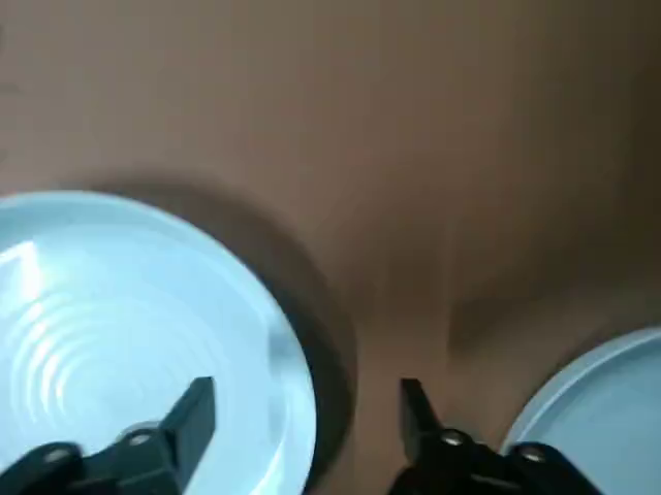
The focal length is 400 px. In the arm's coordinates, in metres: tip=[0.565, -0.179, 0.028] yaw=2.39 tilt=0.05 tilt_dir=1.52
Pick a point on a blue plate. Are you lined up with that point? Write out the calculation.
Blue plate: at (135, 330)
Where the gripper would land: (310, 376)
Error right in the picture ~ -0.076 m
Error up in the picture ~ 0.018 m
Picture right, in the arm's axes = (cos(yaw), sin(yaw)) = (cos(2.39), sin(2.39)) = (-0.731, 0.683)
Picture up, in the arm's axes = (-sin(yaw), cos(yaw)) = (-0.683, -0.731)
Move = error right * picture right + error up * picture up = -0.076 * (-0.731, 0.683) + 0.018 * (-0.683, -0.731) = (0.043, -0.065) m
New position = tip + move = (0.565, -0.179) + (0.043, -0.065) = (0.608, -0.244) m
Length of the move = sqrt(0.043**2 + (-0.065)**2) = 0.078 m
Lined up (within 0.02 m)? 0.078 >= 0.02, so no
